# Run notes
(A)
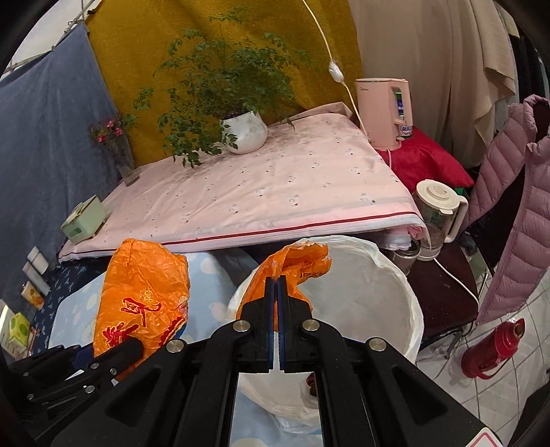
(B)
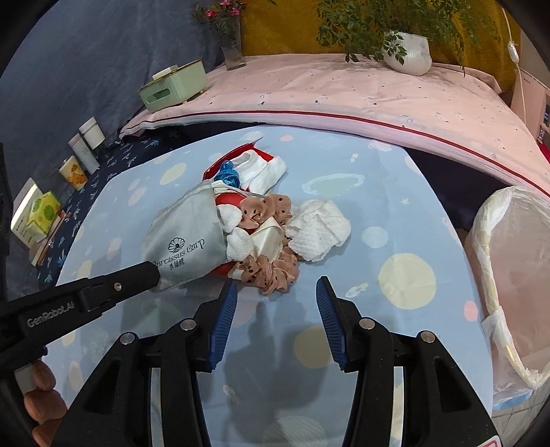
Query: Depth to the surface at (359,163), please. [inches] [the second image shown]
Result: Around 9.6 in.
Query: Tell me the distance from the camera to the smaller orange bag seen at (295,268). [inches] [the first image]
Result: Roughly 5.6 in.
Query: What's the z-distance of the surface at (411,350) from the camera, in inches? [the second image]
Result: The surface at (411,350) sits about 2.5 in away.
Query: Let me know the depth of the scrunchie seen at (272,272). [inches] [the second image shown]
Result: Depth: 6.1 in.
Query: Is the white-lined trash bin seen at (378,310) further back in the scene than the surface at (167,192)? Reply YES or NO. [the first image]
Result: NO
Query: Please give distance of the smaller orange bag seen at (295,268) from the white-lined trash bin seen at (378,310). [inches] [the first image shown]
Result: About 10.1 in, straight-line.
